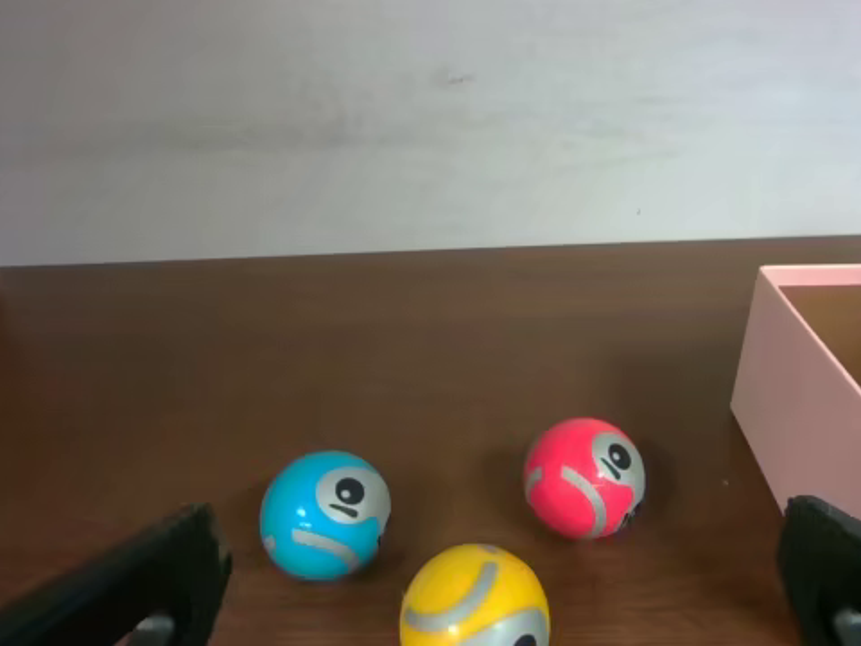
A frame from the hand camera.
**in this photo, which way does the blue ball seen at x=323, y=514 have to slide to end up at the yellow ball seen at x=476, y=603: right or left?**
Right

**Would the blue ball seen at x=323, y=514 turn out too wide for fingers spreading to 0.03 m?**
Yes

